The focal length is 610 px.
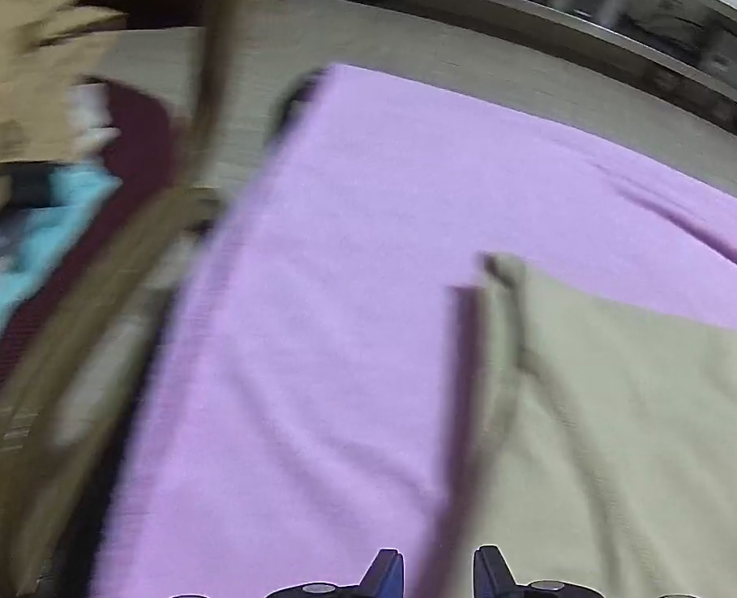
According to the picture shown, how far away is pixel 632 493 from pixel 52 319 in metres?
0.283

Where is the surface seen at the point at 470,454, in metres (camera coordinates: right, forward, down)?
(0.046, 0.263, 0.070)

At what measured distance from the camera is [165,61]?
146.4 cm

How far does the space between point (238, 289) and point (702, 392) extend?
0.905ft

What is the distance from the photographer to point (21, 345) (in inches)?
9.13

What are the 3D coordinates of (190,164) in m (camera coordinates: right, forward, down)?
(-0.124, 0.401, -0.096)

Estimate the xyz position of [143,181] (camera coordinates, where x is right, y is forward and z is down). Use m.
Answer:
(-0.132, 0.334, -0.073)

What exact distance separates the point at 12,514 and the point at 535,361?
0.250 metres

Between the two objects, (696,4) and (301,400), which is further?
(696,4)

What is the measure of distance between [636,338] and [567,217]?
0.133 meters

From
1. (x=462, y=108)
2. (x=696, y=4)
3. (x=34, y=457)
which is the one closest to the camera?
(x=34, y=457)

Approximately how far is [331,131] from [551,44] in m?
2.008

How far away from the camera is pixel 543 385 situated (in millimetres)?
276

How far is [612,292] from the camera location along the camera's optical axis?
385 millimetres

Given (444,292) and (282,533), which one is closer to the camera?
(282,533)

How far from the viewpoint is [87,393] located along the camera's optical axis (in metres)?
0.257

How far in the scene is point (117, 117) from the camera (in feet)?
1.124

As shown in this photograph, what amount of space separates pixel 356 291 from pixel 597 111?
168.7cm

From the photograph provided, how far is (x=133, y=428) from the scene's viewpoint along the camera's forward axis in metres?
0.251

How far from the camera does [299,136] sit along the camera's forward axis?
0.454 meters

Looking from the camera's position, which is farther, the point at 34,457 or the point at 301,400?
the point at 301,400

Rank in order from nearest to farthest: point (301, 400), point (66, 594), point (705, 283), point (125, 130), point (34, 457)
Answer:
1. point (66, 594)
2. point (34, 457)
3. point (301, 400)
4. point (125, 130)
5. point (705, 283)

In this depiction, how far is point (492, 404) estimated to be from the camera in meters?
0.271
